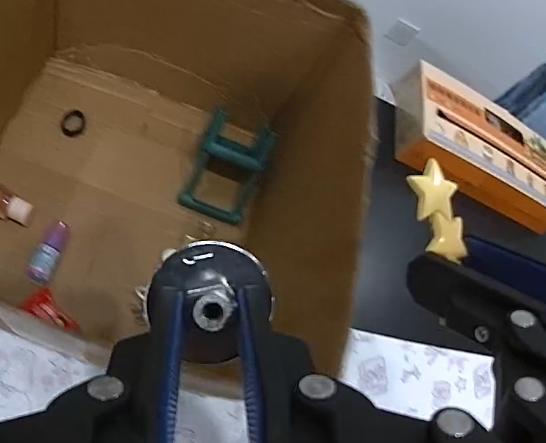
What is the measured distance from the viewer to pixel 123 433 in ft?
0.24

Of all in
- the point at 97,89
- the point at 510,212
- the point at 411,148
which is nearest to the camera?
the point at 97,89

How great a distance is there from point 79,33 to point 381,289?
0.44 meters

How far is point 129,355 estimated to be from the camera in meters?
0.09

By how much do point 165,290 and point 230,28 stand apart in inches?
12.85

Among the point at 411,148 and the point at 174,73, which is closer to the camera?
the point at 174,73

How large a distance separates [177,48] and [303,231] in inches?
9.09

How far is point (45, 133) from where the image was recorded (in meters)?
0.40

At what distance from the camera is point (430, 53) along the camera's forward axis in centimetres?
143.3

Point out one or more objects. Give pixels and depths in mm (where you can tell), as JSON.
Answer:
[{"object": "green toy stool", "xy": [227, 169]}, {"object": "black ring", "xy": [73, 123]}, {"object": "round black-and-chrome knob", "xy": [207, 312], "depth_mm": 123}, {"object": "purple bottle", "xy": [47, 253], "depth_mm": 353}]

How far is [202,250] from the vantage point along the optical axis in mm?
133

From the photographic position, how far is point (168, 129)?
458 millimetres

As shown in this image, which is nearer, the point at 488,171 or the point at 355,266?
the point at 355,266

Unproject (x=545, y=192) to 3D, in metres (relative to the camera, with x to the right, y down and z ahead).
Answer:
(0.439, -0.037, 0.628)

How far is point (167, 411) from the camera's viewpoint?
0.08 metres

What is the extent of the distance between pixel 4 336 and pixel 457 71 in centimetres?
159.7

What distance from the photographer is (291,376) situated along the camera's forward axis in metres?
0.09

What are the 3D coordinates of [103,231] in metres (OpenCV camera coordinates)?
(-0.155, 0.011, 0.396)
